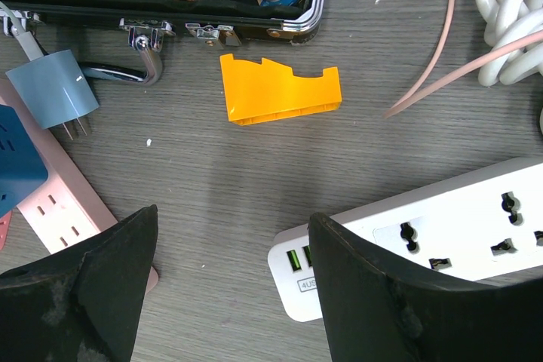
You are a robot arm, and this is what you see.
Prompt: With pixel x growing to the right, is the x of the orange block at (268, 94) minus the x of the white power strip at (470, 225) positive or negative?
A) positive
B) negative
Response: B

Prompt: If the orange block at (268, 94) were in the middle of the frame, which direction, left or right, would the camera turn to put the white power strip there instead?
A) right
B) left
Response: A

